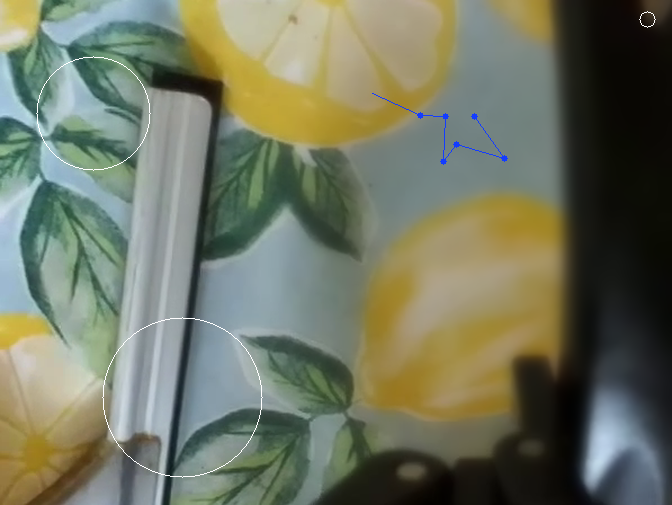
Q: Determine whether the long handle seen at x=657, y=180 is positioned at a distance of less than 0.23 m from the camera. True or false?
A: true
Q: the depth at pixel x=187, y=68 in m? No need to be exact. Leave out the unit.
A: 0.24
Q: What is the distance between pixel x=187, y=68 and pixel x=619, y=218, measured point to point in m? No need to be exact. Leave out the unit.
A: 0.15
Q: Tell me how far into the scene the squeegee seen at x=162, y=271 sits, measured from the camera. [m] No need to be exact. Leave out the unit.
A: 0.25
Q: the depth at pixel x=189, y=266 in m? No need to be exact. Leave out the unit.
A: 0.25
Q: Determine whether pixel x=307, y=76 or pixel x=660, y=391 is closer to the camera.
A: pixel x=660, y=391
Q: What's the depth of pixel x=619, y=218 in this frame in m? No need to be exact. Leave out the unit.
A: 0.12
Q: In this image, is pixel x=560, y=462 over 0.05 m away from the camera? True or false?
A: true
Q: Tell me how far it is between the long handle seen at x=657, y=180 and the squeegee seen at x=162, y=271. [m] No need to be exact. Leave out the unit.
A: 0.16
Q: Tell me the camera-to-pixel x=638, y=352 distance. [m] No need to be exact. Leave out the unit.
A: 0.13
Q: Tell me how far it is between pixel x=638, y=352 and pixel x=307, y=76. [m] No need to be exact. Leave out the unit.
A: 0.14
